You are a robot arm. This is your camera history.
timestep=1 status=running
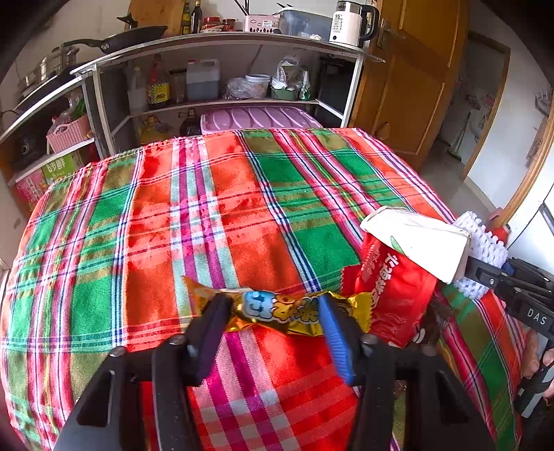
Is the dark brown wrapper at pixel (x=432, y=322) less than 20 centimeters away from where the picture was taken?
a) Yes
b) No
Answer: a
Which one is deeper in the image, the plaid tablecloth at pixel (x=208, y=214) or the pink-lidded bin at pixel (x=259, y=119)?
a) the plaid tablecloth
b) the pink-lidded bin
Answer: b
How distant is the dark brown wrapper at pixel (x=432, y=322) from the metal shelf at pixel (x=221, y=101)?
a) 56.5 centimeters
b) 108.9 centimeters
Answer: b
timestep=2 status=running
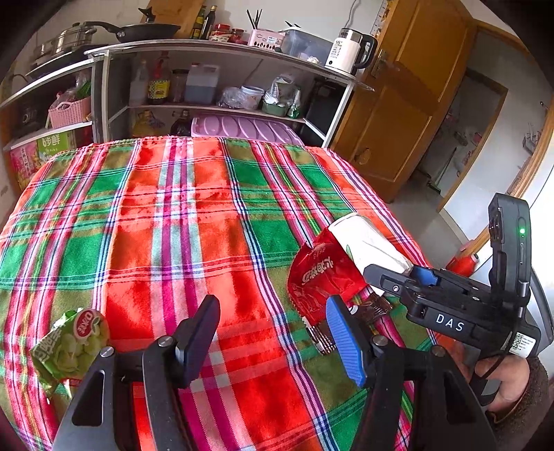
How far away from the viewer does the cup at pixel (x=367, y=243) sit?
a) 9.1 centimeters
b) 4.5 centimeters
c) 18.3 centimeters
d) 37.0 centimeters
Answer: c
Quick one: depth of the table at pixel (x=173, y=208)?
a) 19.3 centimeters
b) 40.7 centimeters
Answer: a
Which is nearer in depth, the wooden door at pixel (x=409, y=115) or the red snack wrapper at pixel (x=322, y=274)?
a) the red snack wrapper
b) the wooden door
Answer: a
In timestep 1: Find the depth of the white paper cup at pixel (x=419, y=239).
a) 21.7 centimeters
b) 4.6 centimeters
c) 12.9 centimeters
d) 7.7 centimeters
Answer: c
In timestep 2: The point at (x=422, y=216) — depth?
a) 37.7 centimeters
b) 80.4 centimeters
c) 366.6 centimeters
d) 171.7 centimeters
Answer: d
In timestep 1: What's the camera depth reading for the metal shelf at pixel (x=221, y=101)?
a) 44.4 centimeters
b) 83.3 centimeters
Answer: b
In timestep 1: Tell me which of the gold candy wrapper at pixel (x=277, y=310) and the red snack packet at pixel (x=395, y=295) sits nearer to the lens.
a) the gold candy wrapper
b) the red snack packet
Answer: a
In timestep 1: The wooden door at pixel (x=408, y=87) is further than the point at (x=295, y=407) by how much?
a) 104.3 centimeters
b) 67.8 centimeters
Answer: b
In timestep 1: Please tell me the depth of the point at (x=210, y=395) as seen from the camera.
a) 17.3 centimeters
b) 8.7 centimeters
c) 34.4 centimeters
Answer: b
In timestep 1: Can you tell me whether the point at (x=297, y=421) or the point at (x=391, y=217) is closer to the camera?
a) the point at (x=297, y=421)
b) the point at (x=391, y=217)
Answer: a
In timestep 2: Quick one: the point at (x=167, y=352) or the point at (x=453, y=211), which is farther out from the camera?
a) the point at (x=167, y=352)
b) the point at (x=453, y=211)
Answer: b
